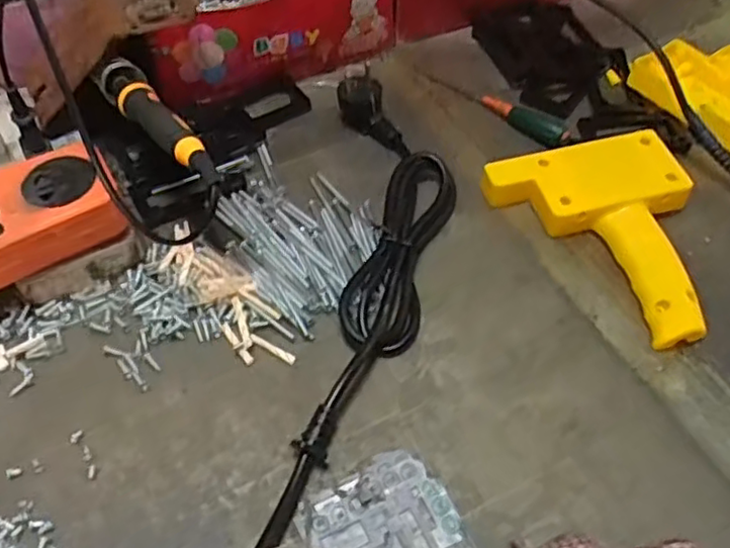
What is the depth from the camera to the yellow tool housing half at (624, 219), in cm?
44.1
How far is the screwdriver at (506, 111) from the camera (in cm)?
53.0
